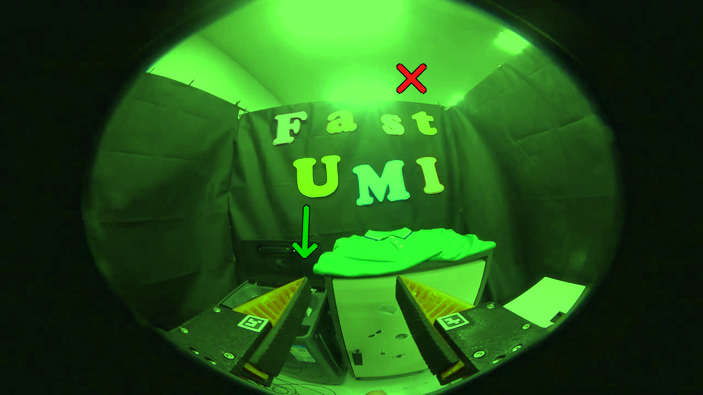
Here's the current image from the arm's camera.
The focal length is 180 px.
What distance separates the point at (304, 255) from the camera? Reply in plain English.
The depth is 63cm.
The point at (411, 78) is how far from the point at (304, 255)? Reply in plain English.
It's about 297cm.
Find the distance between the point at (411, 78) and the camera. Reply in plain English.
It's roughly 200cm from the lens.
